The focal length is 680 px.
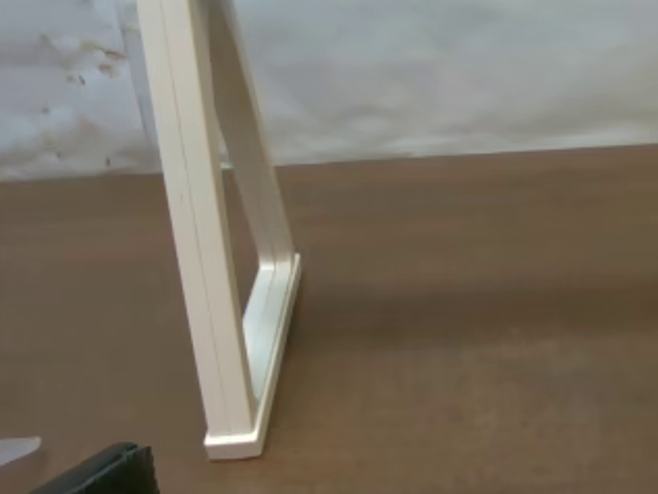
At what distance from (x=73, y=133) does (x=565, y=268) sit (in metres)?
0.451

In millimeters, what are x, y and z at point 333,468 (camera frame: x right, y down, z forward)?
(3, 105, 330)

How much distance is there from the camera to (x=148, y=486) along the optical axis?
0.105m

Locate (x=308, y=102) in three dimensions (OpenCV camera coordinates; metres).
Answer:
(-0.016, -0.129, 0.620)

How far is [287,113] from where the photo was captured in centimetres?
62.6

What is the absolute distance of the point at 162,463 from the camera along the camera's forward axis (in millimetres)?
349

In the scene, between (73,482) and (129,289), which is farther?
(129,289)

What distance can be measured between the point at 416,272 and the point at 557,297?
0.320 ft

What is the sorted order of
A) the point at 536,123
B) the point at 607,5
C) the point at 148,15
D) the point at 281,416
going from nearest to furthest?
the point at 148,15
the point at 281,416
the point at 607,5
the point at 536,123

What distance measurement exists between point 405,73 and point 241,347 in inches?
13.78

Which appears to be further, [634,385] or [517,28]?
[517,28]

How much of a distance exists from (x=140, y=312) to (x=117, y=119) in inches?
9.57

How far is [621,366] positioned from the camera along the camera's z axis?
0.355 m

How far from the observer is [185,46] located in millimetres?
290

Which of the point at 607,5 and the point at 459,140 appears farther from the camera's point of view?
the point at 459,140

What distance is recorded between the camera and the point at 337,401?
0.369 meters

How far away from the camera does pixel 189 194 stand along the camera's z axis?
0.309 meters

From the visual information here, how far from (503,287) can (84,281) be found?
0.290 metres

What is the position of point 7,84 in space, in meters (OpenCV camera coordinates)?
(-0.270, -0.140, 0.639)

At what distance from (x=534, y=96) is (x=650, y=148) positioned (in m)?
0.120

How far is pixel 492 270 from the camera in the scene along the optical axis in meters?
0.452

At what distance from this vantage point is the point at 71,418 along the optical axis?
38.8 centimetres

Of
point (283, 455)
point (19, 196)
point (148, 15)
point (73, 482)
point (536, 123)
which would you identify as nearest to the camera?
point (73, 482)
